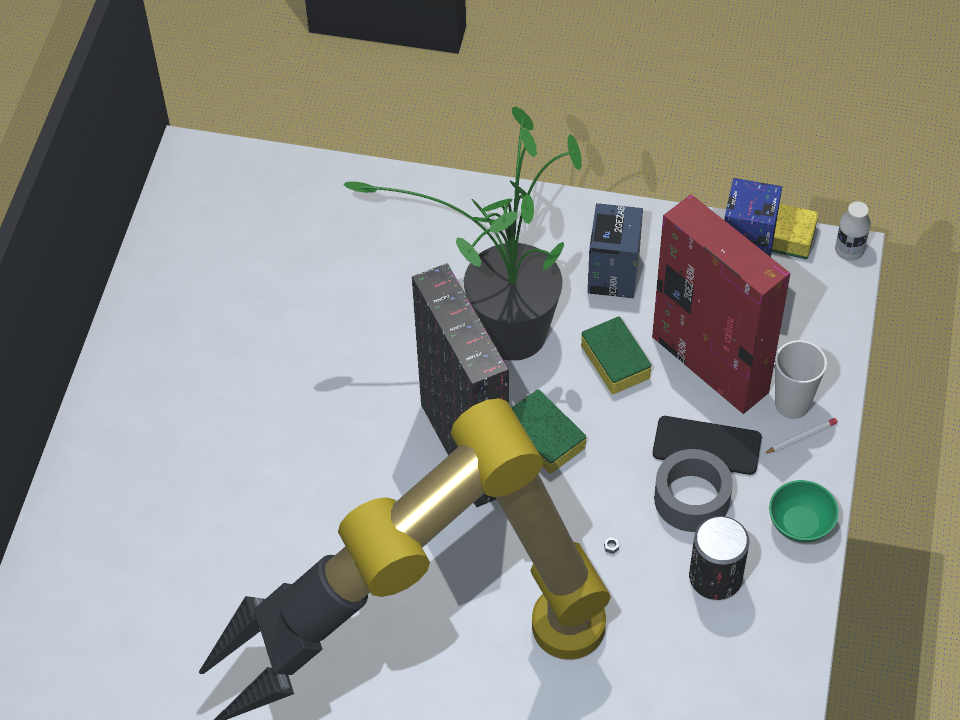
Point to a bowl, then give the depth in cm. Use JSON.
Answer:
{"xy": [803, 511], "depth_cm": 294.2}

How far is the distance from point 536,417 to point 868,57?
71.84 inches

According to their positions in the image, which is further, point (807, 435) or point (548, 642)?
point (807, 435)

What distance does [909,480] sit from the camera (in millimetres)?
3900

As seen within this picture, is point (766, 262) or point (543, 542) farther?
point (766, 262)

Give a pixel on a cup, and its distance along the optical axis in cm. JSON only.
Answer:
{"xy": [797, 377], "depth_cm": 303.4}

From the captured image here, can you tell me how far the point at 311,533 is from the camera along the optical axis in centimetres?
294.0

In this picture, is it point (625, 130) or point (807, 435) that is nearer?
point (807, 435)

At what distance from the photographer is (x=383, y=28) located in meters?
4.495

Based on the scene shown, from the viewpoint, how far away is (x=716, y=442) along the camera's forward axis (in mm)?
3003

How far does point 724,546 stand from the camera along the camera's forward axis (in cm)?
279.2

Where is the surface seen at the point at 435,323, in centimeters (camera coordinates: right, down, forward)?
(-5.9, -4.8, 276.4)

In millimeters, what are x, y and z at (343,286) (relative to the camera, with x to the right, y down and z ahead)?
(-208, -112, 3180)

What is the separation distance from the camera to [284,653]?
7.917ft

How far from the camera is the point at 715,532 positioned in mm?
2804

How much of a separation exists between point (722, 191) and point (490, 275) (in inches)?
54.06

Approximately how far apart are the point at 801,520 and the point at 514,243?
1.837 ft

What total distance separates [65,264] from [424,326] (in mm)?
547

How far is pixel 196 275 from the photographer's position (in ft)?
10.487
